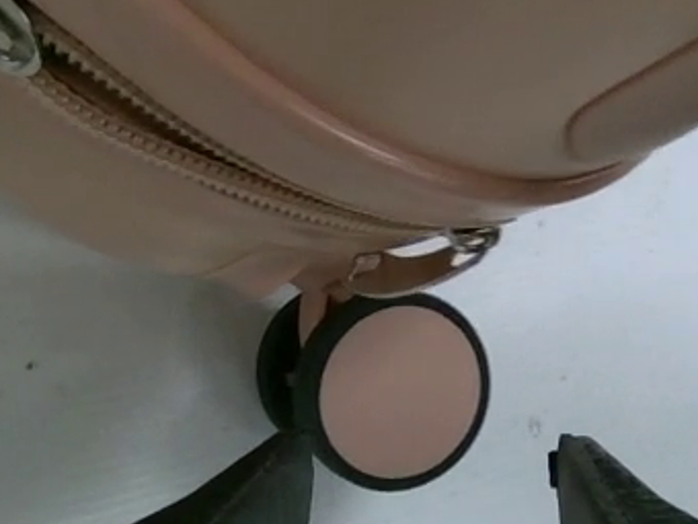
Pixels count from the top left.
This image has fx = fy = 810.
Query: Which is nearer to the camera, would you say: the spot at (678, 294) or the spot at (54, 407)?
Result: spot at (54, 407)
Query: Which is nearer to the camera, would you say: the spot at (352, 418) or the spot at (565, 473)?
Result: spot at (565, 473)
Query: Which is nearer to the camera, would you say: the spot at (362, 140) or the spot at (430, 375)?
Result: spot at (362, 140)
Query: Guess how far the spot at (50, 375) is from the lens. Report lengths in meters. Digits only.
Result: 0.218
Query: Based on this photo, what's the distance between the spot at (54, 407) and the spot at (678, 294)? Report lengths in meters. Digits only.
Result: 0.276
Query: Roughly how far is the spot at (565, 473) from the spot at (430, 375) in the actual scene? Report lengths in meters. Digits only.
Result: 0.085
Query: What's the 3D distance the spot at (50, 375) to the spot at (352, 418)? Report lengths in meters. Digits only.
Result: 0.079
